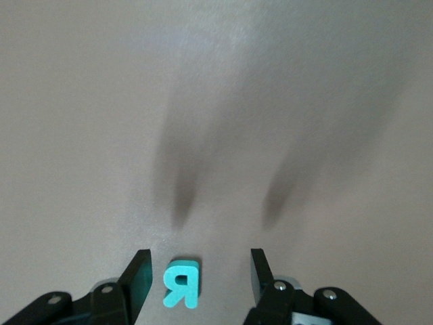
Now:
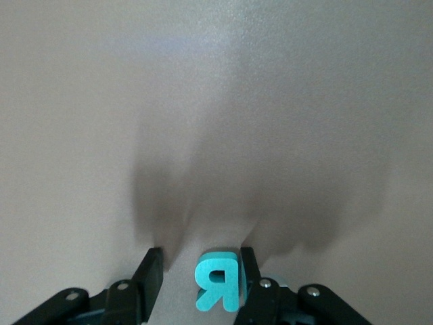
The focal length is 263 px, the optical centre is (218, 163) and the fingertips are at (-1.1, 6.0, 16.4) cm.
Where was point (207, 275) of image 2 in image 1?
[173, 278]
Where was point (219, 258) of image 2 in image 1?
[184, 265]
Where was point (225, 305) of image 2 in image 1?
[187, 302]
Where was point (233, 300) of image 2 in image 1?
[193, 299]
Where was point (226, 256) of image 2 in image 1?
[189, 264]
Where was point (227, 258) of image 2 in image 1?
[190, 266]
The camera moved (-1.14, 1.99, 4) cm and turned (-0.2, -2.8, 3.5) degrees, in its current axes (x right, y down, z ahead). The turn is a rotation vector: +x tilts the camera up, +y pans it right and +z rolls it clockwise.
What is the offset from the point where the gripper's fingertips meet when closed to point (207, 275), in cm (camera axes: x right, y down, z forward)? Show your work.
Same point in image 1: (173, 278)
Lens distortion: small
With the camera's turn undone = (173, 278) rotated by (0.2, 2.8, -3.5) degrees = (193, 278)
Disparity in x = 193 − 207 = -14 px
Pixels from centre = 193 − 218 = -25 px
Depth = (focal length × move right − pixels from centre × move ahead) / disparity = (263 × (-1.14) − (-25) × 4) / (-14) = (-299.82 − (-100)) / (-14) = -199.82 / (-14) = 14.3 cm
Right of the camera = (x − centre x) × depth / focal length = (207 − 218) × 14.3 / 263 = -0.6 cm
Down from the camera = (y − centre y) × depth / focal length = (275 − 163) × 14.3 / 263 = 6.1 cm
From the fingertips = (right, down, depth) − fingertips = (-0.6, 6.1, 14.3) − (-1.1, 6.0, 16.4) = (0.5, 0.1, -2.1) cm
Is that point where the fingertips would close? yes
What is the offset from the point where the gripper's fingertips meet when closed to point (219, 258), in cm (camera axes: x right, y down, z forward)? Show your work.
Same point in image 1: (184, 265)
Lens distortion: small
With the camera's turn undone = (184, 265) rotated by (0.2, 2.8, -3.5) degrees = (203, 265)
Disparity in x = 203 − 219 = -16 px
Pixels from centre = 203 − 218 = -15 px
Depth = (focal length × move right − pixels from centre × move ahead) / disparity = (263 × (-1.14) − (-15) × 4) / (-16) = (-299.82 − (-60)) / (-16) = -239.82 / (-16) = 15.0 cm
Right of the camera = (x − centre x) × depth / focal length = (219 − 218) × 15.0 / 263 = 0.1 cm
Down from the camera = (y − centre y) × depth / focal length = (258 − 163) × 15.0 / 263 = 5.4 cm
From the fingertips = (right, down, depth) − fingertips = (0.1, 5.4, 15.0) − (-1.1, 6.0, 16.4) = (1.2, -0.6, -1.4) cm
Is that point where the fingertips would close? yes
